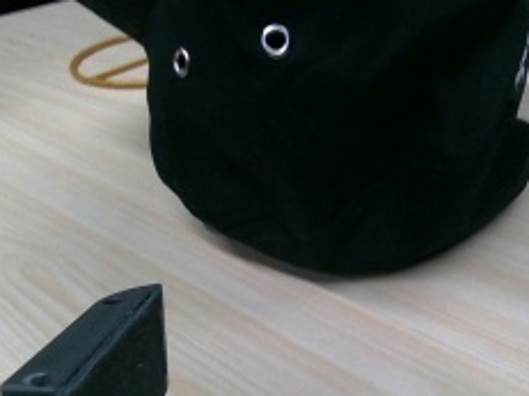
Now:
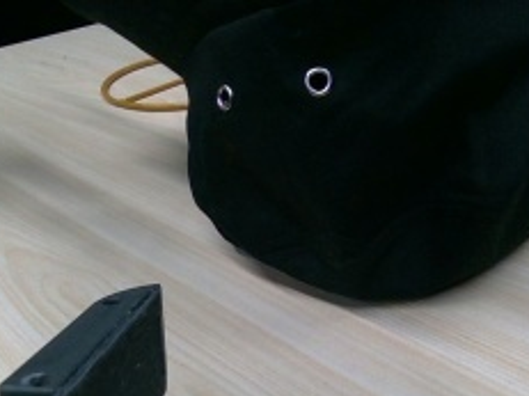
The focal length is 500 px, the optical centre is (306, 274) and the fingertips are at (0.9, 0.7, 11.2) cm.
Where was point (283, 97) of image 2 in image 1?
[240, 59]
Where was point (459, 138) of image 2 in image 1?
[427, 103]
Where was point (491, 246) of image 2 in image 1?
[462, 216]
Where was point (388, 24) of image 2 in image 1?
out of view
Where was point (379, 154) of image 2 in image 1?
[342, 120]
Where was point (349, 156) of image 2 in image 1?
[311, 123]
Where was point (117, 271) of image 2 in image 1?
[83, 251]
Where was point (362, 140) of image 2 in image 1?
[325, 106]
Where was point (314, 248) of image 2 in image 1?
[282, 221]
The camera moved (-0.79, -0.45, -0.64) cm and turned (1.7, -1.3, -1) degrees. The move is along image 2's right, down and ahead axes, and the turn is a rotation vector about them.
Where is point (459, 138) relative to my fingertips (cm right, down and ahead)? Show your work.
In image 1: (427, 103)
Lens distortion: small
Corrected for the turn = (427, 103) rotated by (-1.7, 1.3, 1) degrees = (441, 121)
Shift in x = 441 − 459 = -18 px
Pixels from centre = 441 − 306 = 135 px
Depth = (focal length × move right − pixels from centre × move ahead) / shift = (500 × (-0.79) − 135 × (-0.64)) / (-18) = (-395 − (-86.4)) / (-18) = -308.6 / (-18) = 17.1 cm
Right of the camera = (x − centre x) × depth / focal length = (459 − 306) × 17.1 / 500 = 5.2 cm
Down from the camera = (y − centre y) × depth / focal length = (138 − 274) × 17.1 / 500 = -4.7 cm
From the fingertips = (right, down, depth) − fingertips = (5.2, -4.7, 17.1) − (0.9, 0.7, 11.2) = (4.3, -5.4, 5.9) cm
If I closed now, would that point be between the fingertips? no
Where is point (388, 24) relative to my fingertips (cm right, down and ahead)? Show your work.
In image 1: out of view, so can't triangulate
Estimated depth ≈ 15.4 cm
Right of the camera = (x − centre x) × depth / focal length = (388 − 306) × 15.4 / 500 = 2.5 cm
Down from the camera = (y − centre y) × depth / focal length = (24 − 274) × 15.4 / 500 = -7.7 cm
From the fingertips = (right, down, depth) − fingertips = (2.5, -7.7, 15.4) − (0.9, 0.7, 11.2) = (1.6, -8.4, 4.2) cm
If I closed now, would that point be between the fingertips? no
